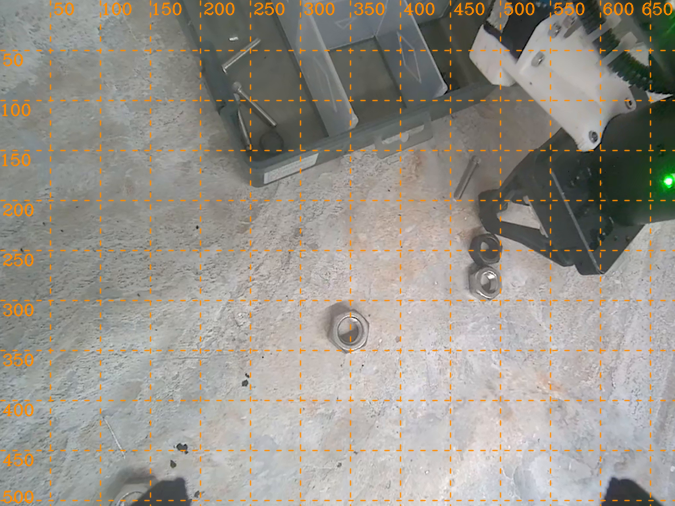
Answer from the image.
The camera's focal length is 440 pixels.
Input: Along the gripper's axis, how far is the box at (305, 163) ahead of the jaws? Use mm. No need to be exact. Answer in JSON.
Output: {"answer_mm": 205}
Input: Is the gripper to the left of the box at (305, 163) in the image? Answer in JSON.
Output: {"answer": false}
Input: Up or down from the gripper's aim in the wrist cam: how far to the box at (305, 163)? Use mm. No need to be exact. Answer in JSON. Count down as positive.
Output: {"down_mm": -7}
